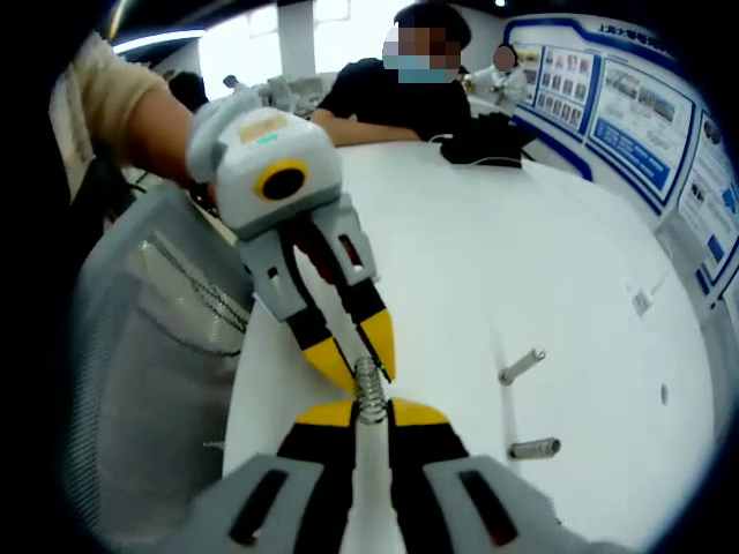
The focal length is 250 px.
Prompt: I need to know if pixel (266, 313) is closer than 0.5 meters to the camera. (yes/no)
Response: Yes

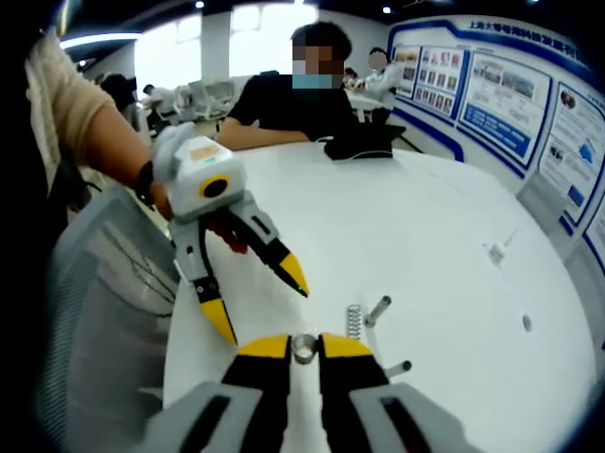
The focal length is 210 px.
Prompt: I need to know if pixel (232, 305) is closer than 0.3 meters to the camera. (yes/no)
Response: Yes

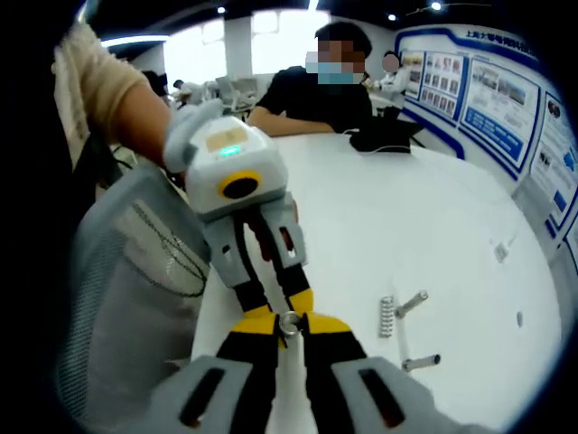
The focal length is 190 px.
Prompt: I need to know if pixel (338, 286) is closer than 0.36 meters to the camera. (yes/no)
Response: Yes

